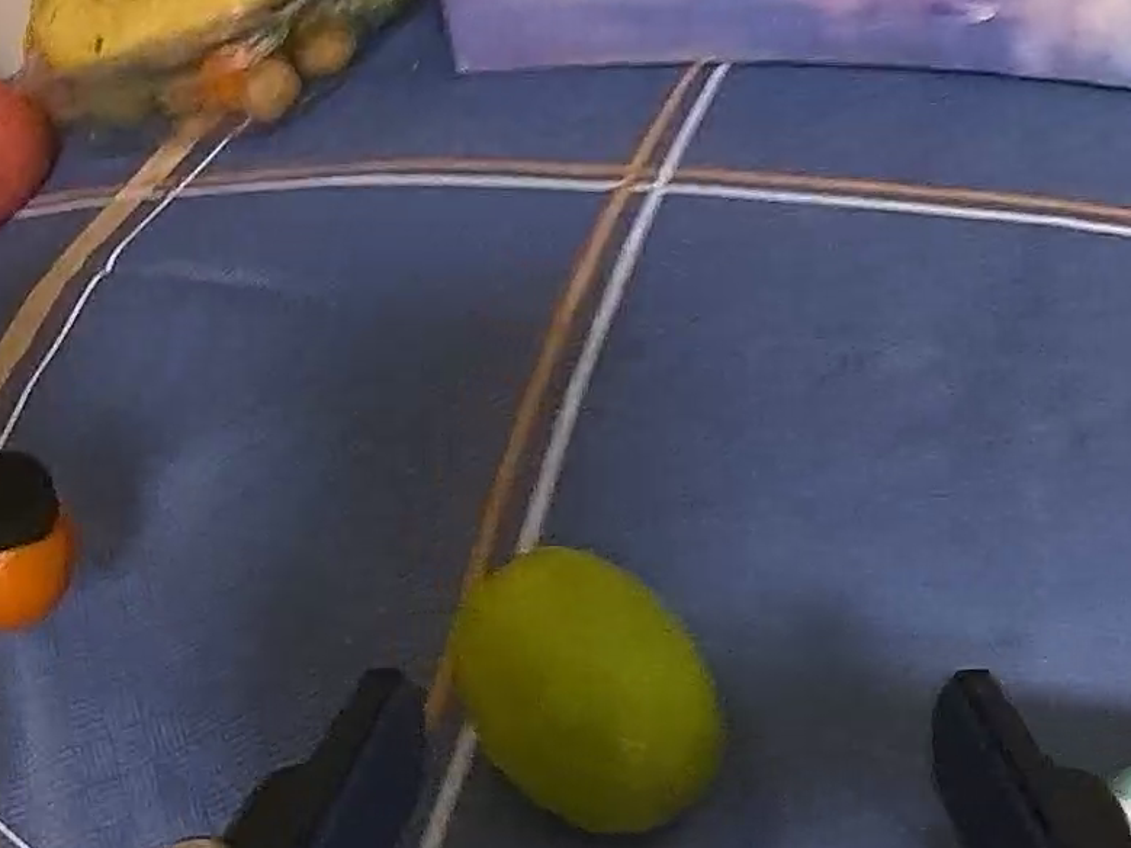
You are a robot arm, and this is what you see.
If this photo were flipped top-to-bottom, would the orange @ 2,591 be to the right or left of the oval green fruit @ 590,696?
left
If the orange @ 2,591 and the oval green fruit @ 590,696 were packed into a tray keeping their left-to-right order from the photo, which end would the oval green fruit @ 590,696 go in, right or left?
right
